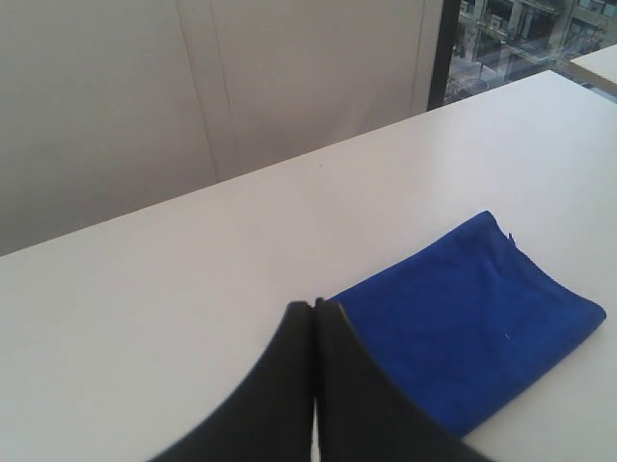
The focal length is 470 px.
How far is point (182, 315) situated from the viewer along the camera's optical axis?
54.7 cm

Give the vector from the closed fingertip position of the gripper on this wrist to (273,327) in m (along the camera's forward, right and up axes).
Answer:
(0.407, -0.039, -0.099)

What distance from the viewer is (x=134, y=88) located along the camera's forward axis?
67.9 centimetres

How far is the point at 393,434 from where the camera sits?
6.5 centimetres

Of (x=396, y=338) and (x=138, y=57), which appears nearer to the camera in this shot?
(x=396, y=338)

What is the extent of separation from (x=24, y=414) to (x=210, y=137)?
0.467 m

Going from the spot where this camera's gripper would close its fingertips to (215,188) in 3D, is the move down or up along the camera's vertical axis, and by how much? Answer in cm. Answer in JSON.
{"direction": "up", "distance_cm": 6.6}

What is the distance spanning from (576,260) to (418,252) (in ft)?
0.615

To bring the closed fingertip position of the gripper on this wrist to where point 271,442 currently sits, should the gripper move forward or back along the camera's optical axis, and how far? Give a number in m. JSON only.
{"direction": "back", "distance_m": 0.057}

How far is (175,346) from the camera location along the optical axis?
1.691 feet

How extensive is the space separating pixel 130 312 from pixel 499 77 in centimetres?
224.9

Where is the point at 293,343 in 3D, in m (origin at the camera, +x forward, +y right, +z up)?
(0.093, -0.003, -0.026)

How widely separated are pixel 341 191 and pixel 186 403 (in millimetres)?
373

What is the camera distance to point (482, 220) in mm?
596

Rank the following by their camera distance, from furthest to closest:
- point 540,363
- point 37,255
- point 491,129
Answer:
point 491,129
point 37,255
point 540,363

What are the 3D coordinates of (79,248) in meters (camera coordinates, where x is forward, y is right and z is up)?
(0.649, -0.308, -0.053)

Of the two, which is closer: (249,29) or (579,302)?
(579,302)

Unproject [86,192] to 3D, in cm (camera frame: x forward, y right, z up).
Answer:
(73.2, -33.8, 2.7)

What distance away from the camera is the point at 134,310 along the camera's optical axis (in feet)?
1.832

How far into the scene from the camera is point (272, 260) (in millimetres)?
608

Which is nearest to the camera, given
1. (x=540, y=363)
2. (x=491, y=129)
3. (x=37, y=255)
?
(x=540, y=363)

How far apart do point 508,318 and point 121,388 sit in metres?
0.402

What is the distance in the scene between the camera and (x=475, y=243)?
581 mm

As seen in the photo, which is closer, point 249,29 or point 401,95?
point 249,29

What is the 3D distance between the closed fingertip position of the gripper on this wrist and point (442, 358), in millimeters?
391

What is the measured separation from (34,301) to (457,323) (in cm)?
49.3

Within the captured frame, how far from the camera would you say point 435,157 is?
77.0cm
